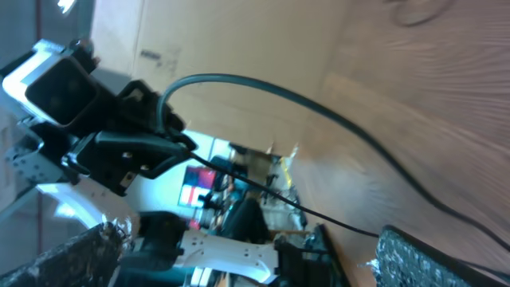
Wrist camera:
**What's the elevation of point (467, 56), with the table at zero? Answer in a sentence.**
It's 0 millimeters up.

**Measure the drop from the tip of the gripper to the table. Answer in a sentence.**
The drop is 339 millimeters.

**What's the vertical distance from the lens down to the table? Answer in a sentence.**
The camera is at 363 millimeters.

